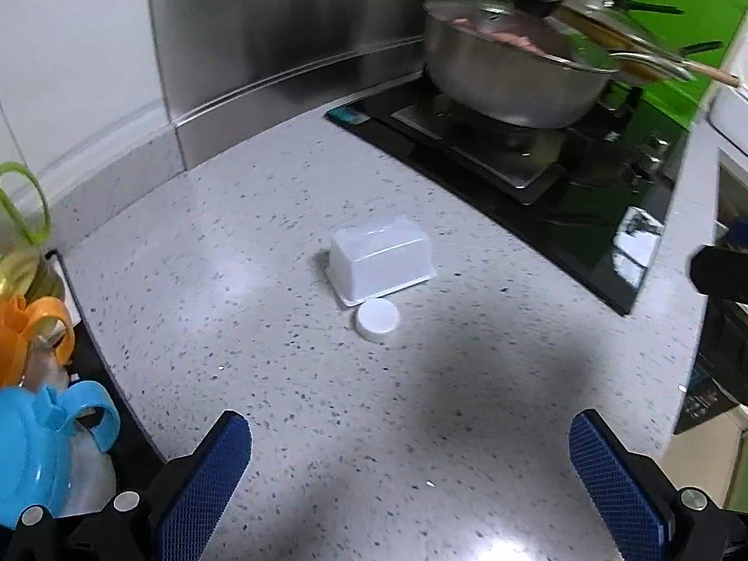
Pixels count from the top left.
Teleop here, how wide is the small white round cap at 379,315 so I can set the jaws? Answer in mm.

~32 mm.

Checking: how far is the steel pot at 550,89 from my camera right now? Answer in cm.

~31.8 cm.

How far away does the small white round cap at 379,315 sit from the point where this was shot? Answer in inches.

~11.5 in.

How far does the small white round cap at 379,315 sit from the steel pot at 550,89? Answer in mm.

~267 mm.

